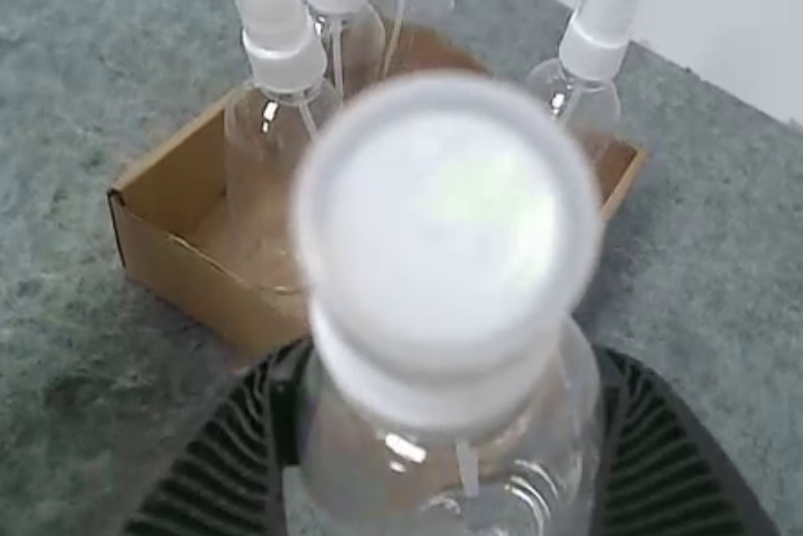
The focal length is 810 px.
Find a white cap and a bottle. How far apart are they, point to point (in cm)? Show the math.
White cap: pixel (282, 43), depth ~ 23.7 cm
Bottle: pixel (445, 214), depth ~ 7.0 cm
Gap across the image ~ 7.3 cm
Depth gap = 23.7 - 7.0 = 16.7 cm
Straight-line distance = sqrt(gap across the image**2 + depth gap**2) = sqrt(7.3**2 + 16.7**2) = 18.2 cm
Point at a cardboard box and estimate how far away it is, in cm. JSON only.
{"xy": [167, 203], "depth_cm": 31.3}
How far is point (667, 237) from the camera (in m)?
0.39
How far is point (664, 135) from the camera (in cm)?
44.2
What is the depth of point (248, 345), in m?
0.30
